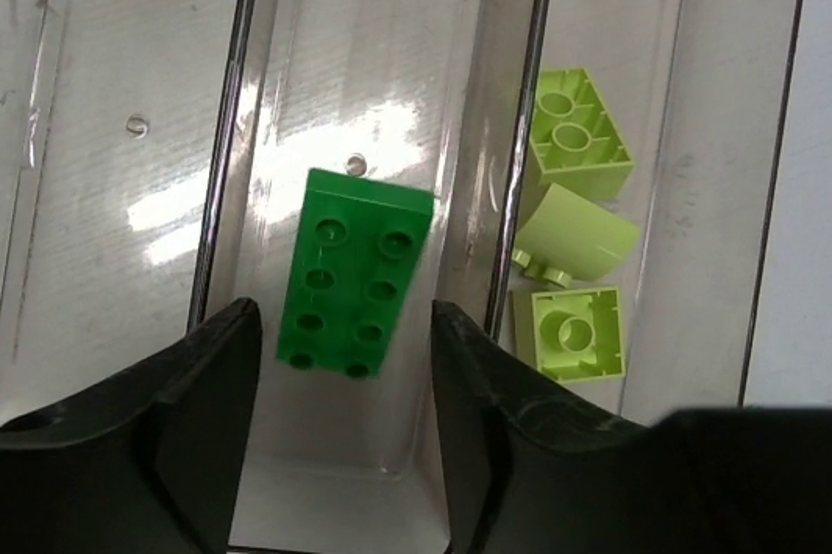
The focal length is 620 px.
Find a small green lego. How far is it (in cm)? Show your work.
Position in the image: (362, 228)
Opposite edges: (292, 265), (407, 288)
Span in the image = √((407 − 292)² + (288 − 265)²) = 117 px
Real span ≈ 2.8 cm
Depth = focal length × real span ÷ span in the image = 620 × 2.8 ÷ 117 = 14.8 cm
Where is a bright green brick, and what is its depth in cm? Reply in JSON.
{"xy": [581, 150], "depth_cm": 20.0}
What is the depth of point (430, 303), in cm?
22.7
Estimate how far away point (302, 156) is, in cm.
22.2
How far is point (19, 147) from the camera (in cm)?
20.8
